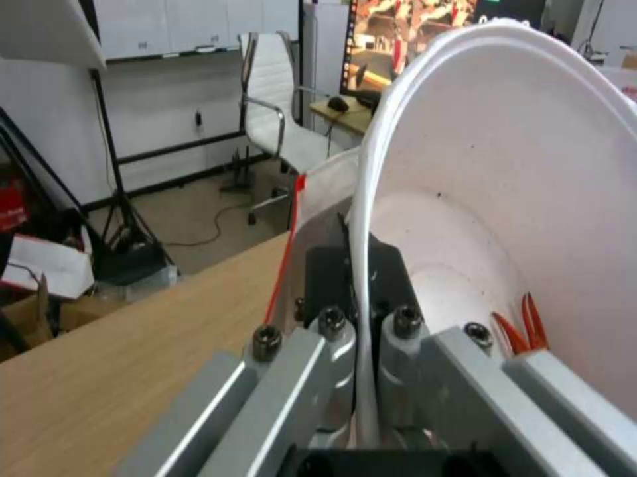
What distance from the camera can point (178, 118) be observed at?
8.618 ft

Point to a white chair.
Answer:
(279,112)

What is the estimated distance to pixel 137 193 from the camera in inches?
100.39

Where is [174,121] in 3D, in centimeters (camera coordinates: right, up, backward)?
(-116.7, 72.3, -261.1)

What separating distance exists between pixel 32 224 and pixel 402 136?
2439 mm

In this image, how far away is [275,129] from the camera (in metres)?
2.077

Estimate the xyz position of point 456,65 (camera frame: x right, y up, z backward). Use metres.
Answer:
(0.075, 0.071, -0.174)

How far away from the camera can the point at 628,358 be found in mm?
192

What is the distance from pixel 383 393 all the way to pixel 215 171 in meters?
3.027

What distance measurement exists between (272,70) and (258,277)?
6.364ft

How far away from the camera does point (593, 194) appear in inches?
7.92

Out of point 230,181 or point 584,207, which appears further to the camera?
point 230,181

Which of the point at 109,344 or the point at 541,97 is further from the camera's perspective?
the point at 109,344

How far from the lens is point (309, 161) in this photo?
1944 millimetres

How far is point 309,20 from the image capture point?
2935mm

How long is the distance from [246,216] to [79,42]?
143.9 centimetres

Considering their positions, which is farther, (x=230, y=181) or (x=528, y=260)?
(x=230, y=181)

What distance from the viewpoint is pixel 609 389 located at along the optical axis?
7.80 inches
